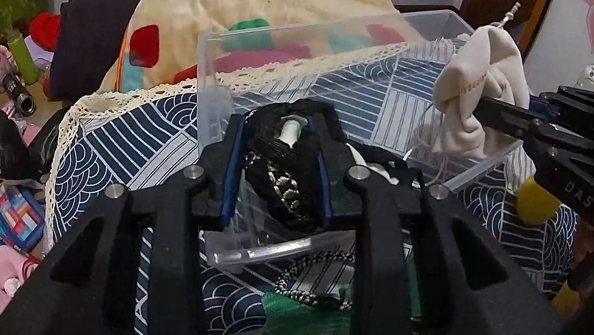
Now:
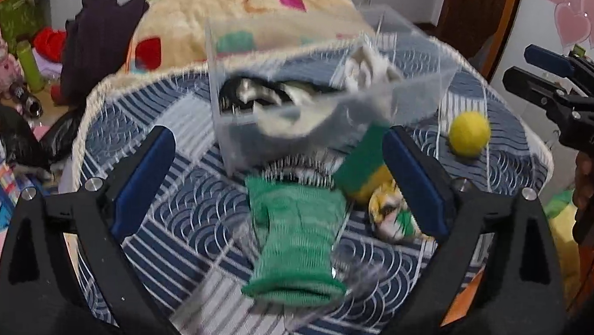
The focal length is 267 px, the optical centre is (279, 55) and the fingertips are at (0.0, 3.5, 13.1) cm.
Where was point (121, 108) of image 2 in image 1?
[92, 148]
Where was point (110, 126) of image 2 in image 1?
[80, 172]
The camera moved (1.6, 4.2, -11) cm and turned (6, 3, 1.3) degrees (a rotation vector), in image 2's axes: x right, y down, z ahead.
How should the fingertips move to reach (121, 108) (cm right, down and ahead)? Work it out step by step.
Match in image 1: (92, 148)
Lens distortion: too large to triangulate
Estimated depth ≈ 28.2 cm
Right of the camera ≈ -19.5 cm
Down from the camera ≈ 6.6 cm
From the fingertips = (right, down, depth) - fingertips = (-19.5, 6.6, 28.2) - (0.0, 3.5, 13.1) = (-19.5, 3.1, 15.1) cm
Between the fingers? no
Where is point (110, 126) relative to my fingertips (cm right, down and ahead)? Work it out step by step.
Match in image 1: (80, 172)
Lens distortion: too large to triangulate
Estimated depth ≈ 25.9 cm
Right of the camera ≈ -19.8 cm
Down from the camera ≈ 8.3 cm
From the fingertips = (right, down, depth) - fingertips = (-19.8, 8.3, 25.9) - (0.0, 3.5, 13.1) = (-19.8, 4.8, 12.8) cm
Between the fingers? no
